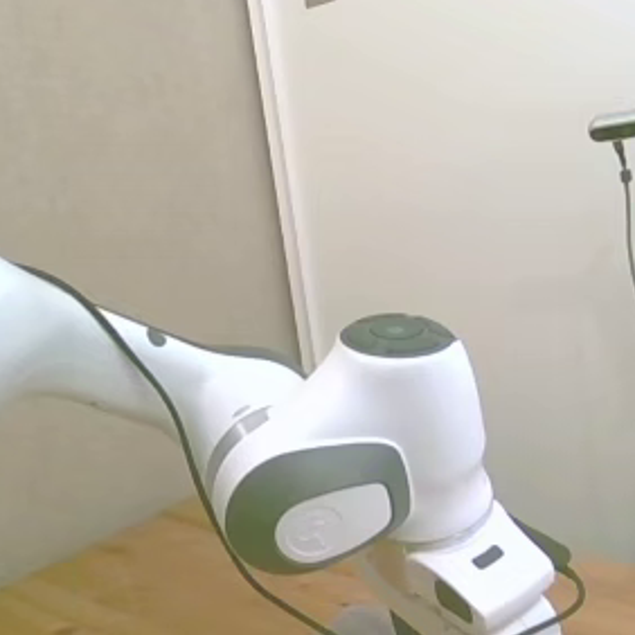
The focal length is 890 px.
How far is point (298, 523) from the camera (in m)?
0.494
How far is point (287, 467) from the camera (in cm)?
48.9
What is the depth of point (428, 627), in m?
0.636
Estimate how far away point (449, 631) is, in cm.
61.1
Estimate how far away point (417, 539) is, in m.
0.557
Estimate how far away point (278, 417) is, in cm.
51.3
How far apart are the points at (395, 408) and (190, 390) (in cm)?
14.9
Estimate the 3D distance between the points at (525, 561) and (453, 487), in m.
0.068
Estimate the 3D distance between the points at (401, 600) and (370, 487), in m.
0.188
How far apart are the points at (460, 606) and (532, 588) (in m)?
0.046
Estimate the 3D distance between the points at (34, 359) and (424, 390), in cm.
21.1
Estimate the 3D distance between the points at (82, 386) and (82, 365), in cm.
1.5
